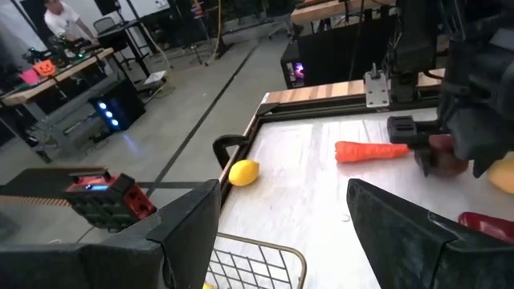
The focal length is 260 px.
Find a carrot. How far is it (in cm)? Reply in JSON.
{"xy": [352, 152], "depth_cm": 50.1}
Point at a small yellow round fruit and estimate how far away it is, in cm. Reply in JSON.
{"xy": [243, 173], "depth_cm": 53.7}
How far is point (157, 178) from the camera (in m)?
2.238
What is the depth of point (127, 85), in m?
3.399
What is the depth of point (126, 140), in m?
3.055
